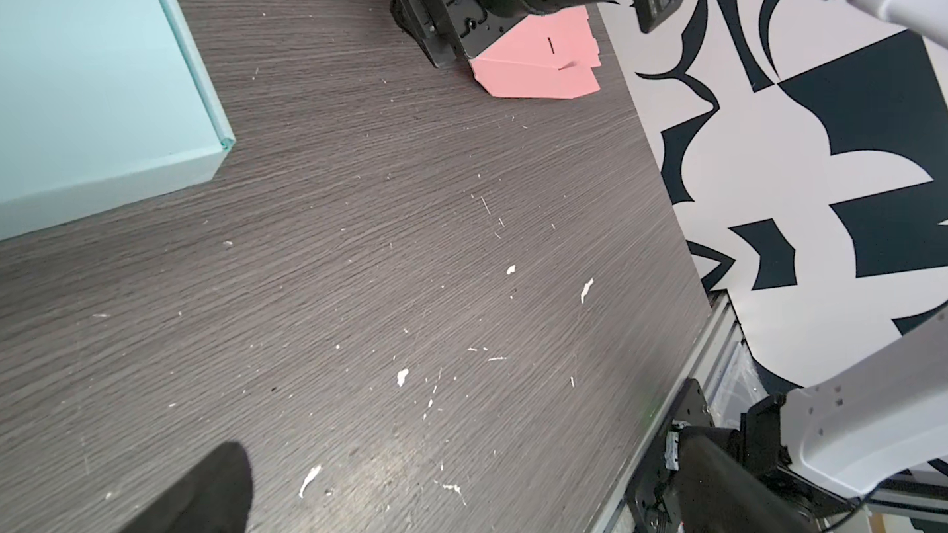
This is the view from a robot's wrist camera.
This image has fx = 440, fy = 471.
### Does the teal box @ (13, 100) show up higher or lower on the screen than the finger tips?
Higher

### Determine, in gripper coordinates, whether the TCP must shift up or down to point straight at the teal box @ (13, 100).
Up

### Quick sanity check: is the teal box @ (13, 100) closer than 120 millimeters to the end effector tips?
Nope

